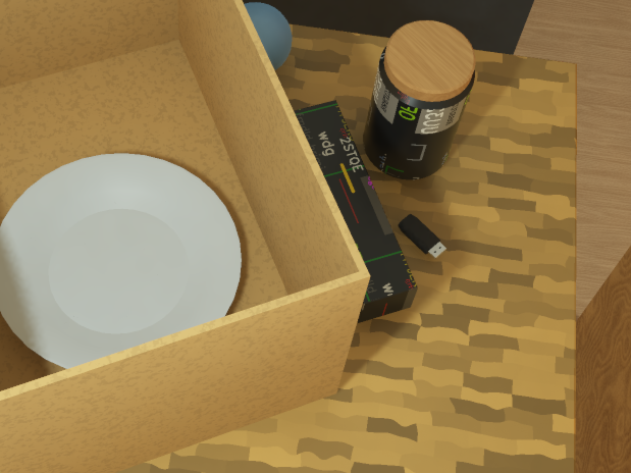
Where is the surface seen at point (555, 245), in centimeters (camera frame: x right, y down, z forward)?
(21.0, 0.8, 100.4)

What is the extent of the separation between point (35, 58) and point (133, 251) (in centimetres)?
20.3

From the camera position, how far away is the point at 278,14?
102.4 cm

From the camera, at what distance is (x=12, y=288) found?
92.1 centimetres

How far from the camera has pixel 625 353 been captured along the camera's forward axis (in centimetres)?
138.3

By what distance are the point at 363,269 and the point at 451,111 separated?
0.246 meters

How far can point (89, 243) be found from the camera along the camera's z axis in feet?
3.151

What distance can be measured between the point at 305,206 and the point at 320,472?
0.222 metres

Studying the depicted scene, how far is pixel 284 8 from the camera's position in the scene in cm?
149.1

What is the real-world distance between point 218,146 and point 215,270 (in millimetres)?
131

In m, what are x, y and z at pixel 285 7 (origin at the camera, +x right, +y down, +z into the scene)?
(-0.039, -0.299, 1.489)

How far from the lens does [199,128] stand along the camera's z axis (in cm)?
102.7

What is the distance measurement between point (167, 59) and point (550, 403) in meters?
0.463

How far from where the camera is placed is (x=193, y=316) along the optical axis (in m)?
0.928

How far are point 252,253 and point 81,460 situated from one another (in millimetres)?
241

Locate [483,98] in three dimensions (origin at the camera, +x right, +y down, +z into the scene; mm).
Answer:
(158, -129, 1071)

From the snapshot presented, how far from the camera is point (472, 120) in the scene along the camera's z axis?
1058 millimetres

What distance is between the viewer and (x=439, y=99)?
911 millimetres
